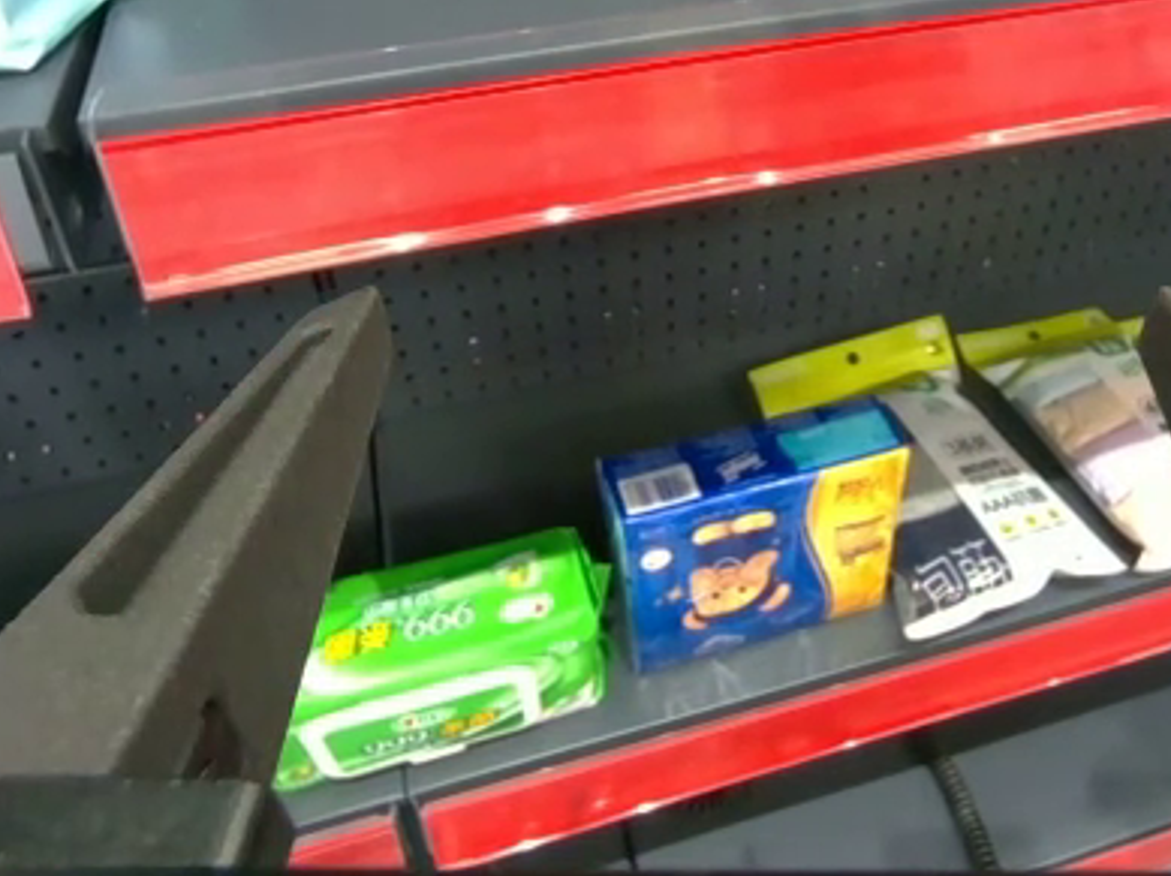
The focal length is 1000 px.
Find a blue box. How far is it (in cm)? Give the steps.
Location: (748, 510)
Opposite edges: (619, 566), (900, 499)
Size in pixels = sqrt((900 - 619)^2 + (566 - 499)^2) = 289 px
Real size: about 15.8 cm
Depth = focal length * real size / size in pixels = 1000 * 15.8 / 289 = 54.7 cm
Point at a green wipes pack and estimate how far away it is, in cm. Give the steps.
Location: (453, 648)
Opposite edges: (416, 565), (459, 747)
Size in pixels = sqrt((459 - 416)^2 + (747 - 565)^2) = 187 px
Real size: about 9.8 cm
Depth = focal length * real size / size in pixels = 1000 * 9.8 / 187 = 52.4 cm
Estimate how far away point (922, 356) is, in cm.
72.9
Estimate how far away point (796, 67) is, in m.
0.27
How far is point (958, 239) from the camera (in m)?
0.73
